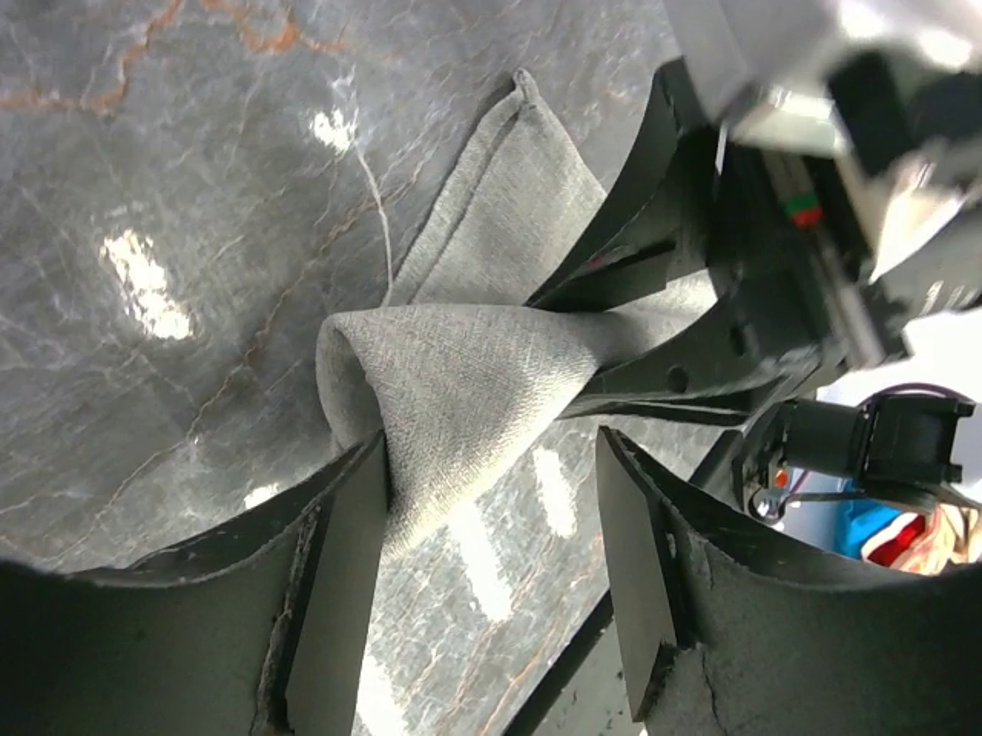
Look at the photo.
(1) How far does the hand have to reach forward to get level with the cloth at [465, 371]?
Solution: 1.0 inches
